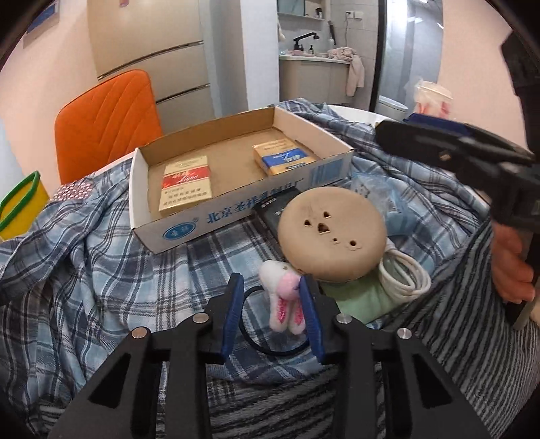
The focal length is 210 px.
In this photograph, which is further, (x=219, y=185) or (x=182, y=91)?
(x=182, y=91)

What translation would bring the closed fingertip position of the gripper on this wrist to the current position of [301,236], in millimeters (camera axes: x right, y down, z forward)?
(23, -27, 9)

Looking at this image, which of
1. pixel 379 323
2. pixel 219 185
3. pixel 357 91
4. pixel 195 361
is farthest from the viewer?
pixel 357 91

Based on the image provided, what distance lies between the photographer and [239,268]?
169 millimetres

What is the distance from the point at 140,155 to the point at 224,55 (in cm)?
127.3

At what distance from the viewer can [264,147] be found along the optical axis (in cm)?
25.7

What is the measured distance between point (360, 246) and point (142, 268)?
18.7 centimetres

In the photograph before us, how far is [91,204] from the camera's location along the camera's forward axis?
0.23m

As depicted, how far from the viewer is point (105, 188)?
0.843 feet

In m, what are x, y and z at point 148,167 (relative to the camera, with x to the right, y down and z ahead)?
(-0.188, -0.090, 0.276)

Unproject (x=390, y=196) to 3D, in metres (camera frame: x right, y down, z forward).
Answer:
(0.118, -0.028, 0.174)

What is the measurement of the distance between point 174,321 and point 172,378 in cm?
8.8

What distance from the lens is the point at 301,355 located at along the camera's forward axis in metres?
0.12

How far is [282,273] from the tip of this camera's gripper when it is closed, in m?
0.01

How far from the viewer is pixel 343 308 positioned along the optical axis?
0.13 metres

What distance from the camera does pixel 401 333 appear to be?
6.1 cm

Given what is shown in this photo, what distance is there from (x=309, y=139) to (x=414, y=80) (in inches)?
130.04

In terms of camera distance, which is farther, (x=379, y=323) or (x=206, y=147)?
(x=206, y=147)

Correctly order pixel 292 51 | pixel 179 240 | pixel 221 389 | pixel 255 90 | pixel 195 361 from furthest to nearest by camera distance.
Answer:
pixel 292 51, pixel 255 90, pixel 179 240, pixel 221 389, pixel 195 361

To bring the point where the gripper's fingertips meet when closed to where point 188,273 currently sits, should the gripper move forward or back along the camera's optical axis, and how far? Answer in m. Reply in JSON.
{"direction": "forward", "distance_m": 0.023}

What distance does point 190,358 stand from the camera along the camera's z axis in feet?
0.17

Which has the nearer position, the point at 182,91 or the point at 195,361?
the point at 195,361

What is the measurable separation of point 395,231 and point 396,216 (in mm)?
14

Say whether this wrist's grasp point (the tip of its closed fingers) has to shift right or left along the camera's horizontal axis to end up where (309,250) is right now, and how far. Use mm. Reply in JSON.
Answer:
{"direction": "right", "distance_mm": 27}

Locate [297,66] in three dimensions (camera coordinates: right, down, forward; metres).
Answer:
(0.190, -1.043, 1.064)

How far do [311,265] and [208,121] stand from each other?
27.2 centimetres

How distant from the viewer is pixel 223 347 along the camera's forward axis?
62 millimetres
